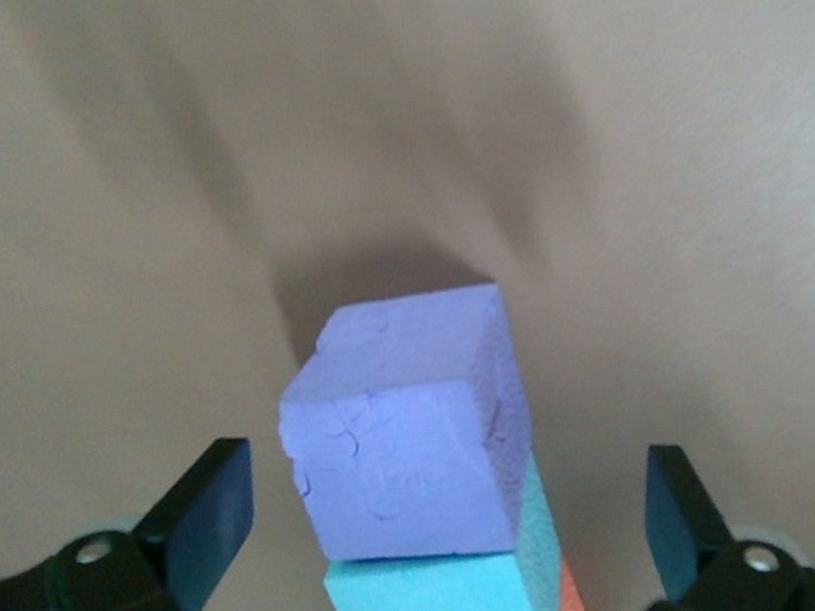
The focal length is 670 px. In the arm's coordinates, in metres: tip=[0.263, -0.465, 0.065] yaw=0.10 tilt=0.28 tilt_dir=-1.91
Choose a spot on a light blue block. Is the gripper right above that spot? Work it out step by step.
Light blue block: at (505, 591)
Where the gripper would land: (462, 432)
Error right in the picture ≈ 0.012 m
Error up in the picture ≈ -0.055 m
Picture right, in the arm's axes = (cos(yaw), sin(yaw)) = (cos(0.10), sin(0.10)) = (0.995, 0.100)
Picture up, in the arm's axes = (-sin(yaw), cos(yaw)) = (-0.100, 0.995)
Move = error right × picture right + error up × picture up = 0.012 × (0.995, 0.100) + (-0.055) × (-0.100, 0.995) = (0.017, -0.054) m
Goal = tip + move = (0.263, -0.465) + (0.017, -0.054) = (0.280, -0.519) m
Length of the move = √(0.017² + (-0.054)²) = 0.057 m
Lined up (within 0.02 m)? 0.057 ≥ 0.02, so no
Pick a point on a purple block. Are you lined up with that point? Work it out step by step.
Purple block: at (404, 420)
Where the gripper would land: (462, 432)
Error right in the picture ≈ -0.016 m
Error up in the picture ≈ 0.004 m
Picture right, in the arm's axes = (cos(yaw), sin(yaw)) = (cos(0.10), sin(0.10)) = (0.995, 0.100)
Picture up, in the arm's axes = (-sin(yaw), cos(yaw)) = (-0.100, 0.995)
Move = error right × picture right + error up × picture up = -0.016 × (0.995, 0.100) + 0.004 × (-0.100, 0.995) = (-0.016, 0.002) m
Goal = tip + move = (0.263, -0.465) + (-0.016, 0.002) = (0.247, -0.463) m
Length of the move = √((-0.016)² + 0.002²) = 0.016 m
Lined up (within 0.02 m)? 0.016 < 0.02, so yes
